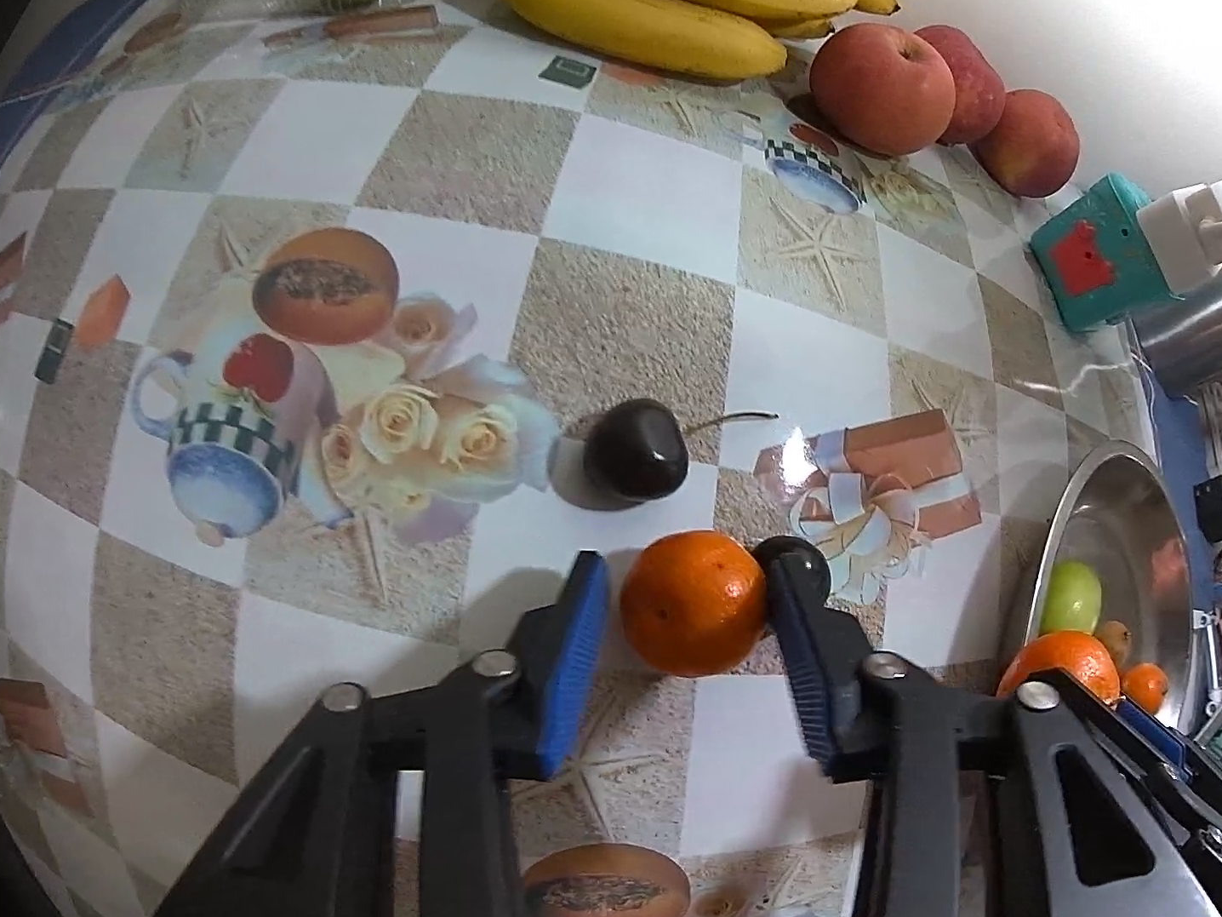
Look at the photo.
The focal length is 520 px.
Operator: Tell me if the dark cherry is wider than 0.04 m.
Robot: Nope
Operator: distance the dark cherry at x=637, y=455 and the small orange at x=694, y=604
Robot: 0.040 m
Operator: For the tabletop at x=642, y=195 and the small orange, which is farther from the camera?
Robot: The tabletop
